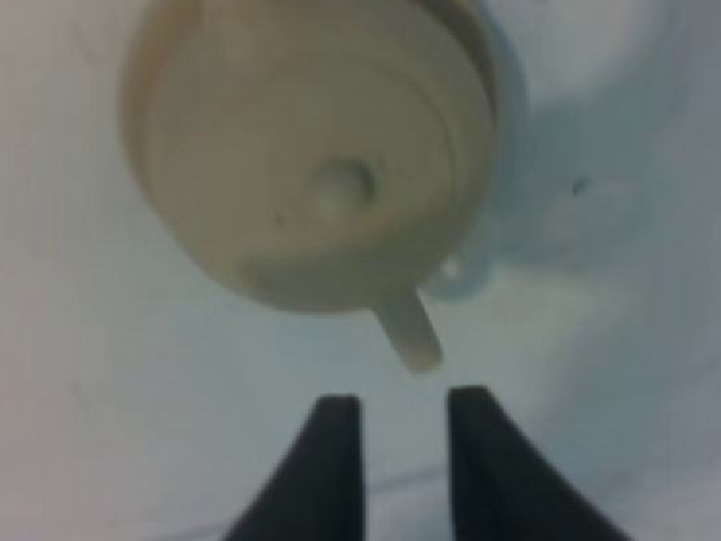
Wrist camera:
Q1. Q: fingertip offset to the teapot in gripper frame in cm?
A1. 1.1 to the left, 1.7 up and 7.6 forward

